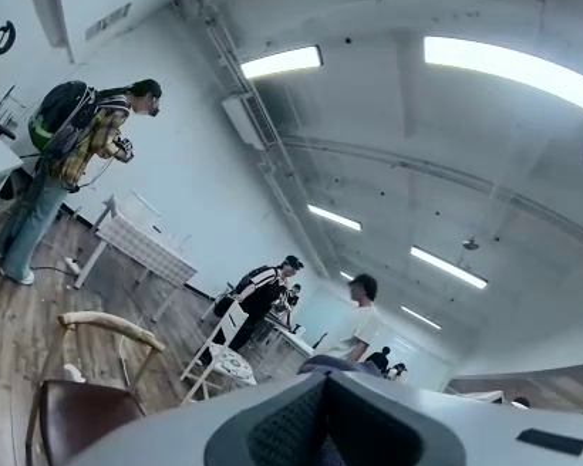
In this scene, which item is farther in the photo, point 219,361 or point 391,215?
point 391,215

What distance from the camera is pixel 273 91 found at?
3307mm

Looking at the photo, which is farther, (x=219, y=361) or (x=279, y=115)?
(x=279, y=115)

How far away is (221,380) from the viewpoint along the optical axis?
1.840m

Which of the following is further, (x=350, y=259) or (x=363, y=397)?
(x=350, y=259)

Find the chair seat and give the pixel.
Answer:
[81, 412]

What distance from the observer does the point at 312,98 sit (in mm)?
2963

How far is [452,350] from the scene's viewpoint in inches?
162.85

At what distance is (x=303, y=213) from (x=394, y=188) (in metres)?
2.357

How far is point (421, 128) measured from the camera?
217.5 cm

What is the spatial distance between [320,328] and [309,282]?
4.680ft

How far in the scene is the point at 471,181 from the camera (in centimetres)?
207.7

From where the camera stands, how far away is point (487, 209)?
2245mm

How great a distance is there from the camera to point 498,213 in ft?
7.013

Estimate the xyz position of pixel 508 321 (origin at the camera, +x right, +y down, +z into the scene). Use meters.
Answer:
(4.661, 1.749, 2.969)

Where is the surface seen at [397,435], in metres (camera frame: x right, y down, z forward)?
(0.034, 0.067, 0.046)

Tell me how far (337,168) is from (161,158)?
294.9 centimetres

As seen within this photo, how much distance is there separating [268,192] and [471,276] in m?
4.152
